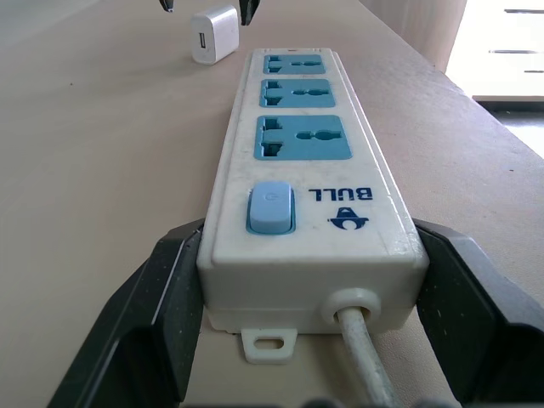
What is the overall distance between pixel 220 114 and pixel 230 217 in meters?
0.128

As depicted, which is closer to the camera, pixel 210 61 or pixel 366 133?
pixel 366 133

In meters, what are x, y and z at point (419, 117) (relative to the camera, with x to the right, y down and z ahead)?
(0.088, -0.052, 0.200)

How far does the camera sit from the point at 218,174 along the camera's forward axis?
0.107 metres

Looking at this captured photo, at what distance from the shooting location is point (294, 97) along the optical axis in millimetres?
150

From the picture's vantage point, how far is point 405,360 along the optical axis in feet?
0.298

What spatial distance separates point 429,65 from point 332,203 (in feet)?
0.759

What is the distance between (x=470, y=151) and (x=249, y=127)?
11.9 cm

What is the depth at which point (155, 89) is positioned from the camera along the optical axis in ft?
0.749

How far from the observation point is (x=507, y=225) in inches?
5.17

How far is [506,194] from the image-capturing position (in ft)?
0.477

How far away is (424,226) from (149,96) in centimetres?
19.7

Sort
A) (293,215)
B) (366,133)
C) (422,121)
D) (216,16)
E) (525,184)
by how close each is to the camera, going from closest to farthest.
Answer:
(293,215), (366,133), (525,184), (422,121), (216,16)

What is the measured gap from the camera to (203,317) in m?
0.105

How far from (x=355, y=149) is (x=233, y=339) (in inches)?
2.84

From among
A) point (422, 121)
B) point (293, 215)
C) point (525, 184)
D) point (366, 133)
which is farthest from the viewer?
point (422, 121)

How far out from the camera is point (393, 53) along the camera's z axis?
0.284m

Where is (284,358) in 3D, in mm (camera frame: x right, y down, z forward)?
(3, 40, 87)

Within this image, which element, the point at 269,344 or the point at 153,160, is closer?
the point at 269,344

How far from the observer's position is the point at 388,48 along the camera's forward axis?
0.292 metres

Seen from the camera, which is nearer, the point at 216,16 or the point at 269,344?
the point at 269,344

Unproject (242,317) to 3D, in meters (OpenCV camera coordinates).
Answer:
(-0.008, 0.031, 0.091)

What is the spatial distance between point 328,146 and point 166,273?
7.1cm
